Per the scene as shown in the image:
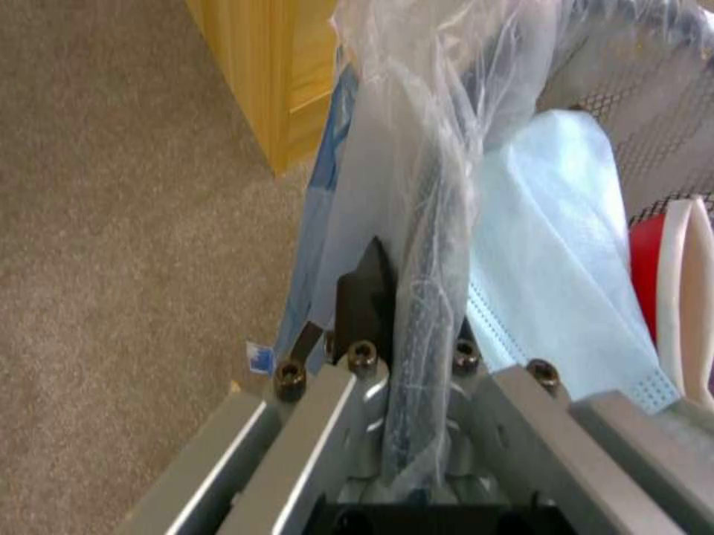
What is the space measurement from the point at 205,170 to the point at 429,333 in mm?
446

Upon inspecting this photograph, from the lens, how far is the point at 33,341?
1.214 feet

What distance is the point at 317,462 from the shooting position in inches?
2.82

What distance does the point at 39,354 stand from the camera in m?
0.37

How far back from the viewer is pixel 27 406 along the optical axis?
1.156 feet

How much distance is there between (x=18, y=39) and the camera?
472 millimetres

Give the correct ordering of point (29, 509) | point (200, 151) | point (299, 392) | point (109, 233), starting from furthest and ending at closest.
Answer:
point (200, 151)
point (109, 233)
point (29, 509)
point (299, 392)

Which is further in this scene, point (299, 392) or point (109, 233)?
point (109, 233)

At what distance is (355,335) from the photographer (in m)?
0.11

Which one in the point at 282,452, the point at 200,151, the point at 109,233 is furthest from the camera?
the point at 200,151

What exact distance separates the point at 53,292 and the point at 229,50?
0.29 metres

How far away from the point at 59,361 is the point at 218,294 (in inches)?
6.35

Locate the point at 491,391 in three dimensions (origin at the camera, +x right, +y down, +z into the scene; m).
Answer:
(0.033, 0.022, 0.087)

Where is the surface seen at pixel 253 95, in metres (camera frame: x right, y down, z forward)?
(-0.130, -0.168, 0.462)

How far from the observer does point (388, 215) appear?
0.424ft

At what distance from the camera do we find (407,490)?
0.09 m

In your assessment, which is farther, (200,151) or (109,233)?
(200,151)

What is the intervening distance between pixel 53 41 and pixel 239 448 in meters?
0.61

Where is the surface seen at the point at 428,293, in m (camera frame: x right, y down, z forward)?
(0.020, 0.005, 0.099)

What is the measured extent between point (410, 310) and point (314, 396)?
0.03 metres

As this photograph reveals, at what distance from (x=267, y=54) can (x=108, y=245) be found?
0.804 ft

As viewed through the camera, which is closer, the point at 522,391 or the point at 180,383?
the point at 522,391

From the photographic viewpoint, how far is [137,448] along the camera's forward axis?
0.36m
